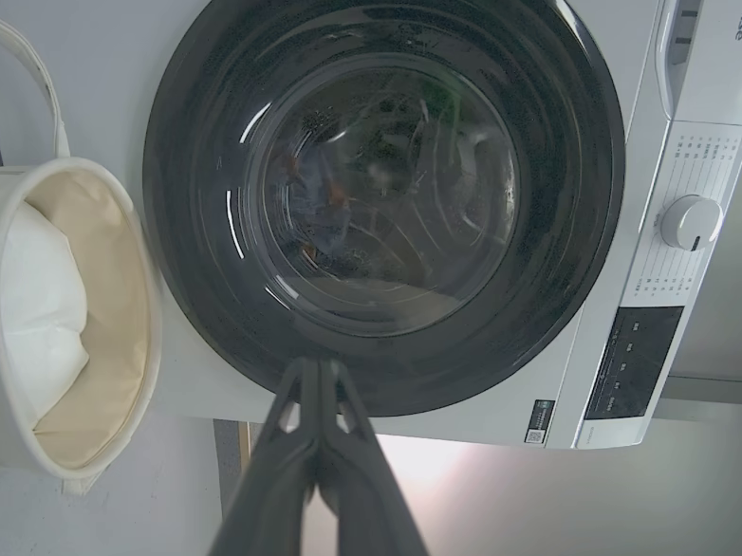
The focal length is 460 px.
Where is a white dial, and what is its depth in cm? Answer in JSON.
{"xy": [690, 221], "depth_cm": 45.4}
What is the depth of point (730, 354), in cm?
89.3
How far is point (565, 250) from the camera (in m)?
0.46
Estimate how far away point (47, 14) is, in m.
0.45
